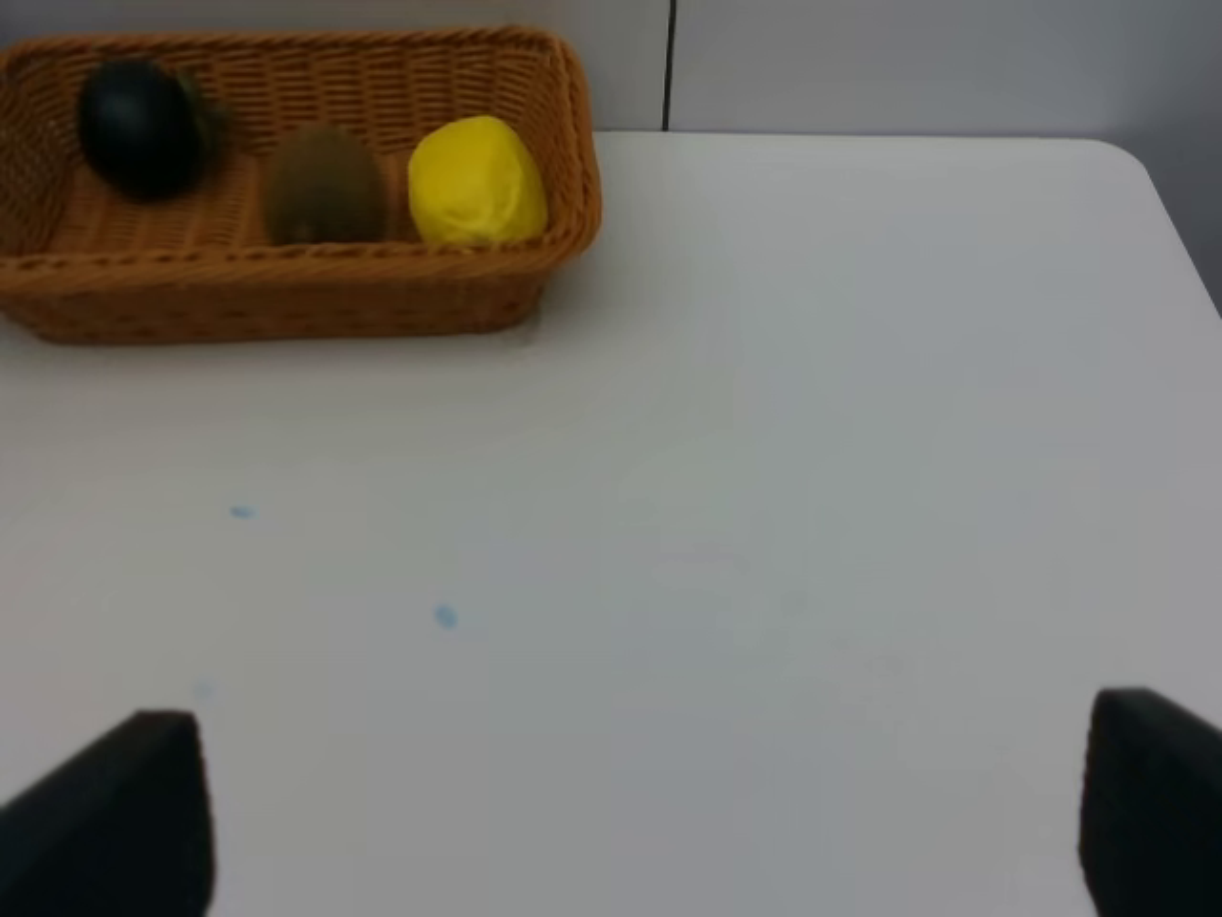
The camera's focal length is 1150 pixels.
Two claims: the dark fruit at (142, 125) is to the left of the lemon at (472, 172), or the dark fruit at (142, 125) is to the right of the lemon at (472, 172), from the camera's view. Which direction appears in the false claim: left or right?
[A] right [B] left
[A]
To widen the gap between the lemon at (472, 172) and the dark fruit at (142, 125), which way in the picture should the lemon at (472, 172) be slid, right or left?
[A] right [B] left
[A]
